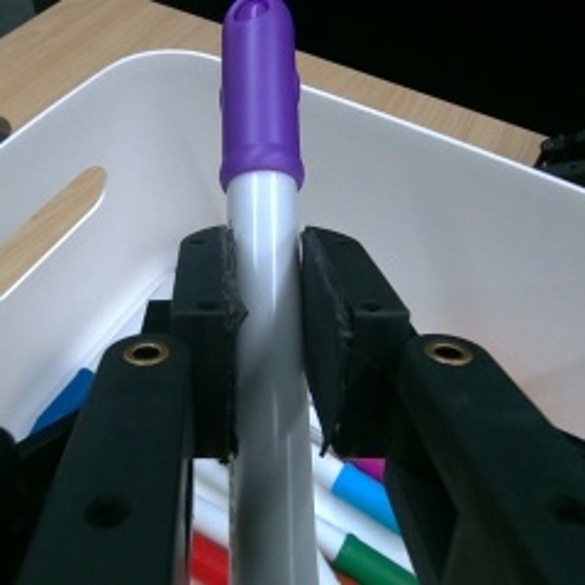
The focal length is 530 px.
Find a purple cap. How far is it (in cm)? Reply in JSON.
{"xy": [262, 76], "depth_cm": 12.5}
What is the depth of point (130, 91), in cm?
23.3
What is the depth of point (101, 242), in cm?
26.7
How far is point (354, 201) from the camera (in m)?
0.244
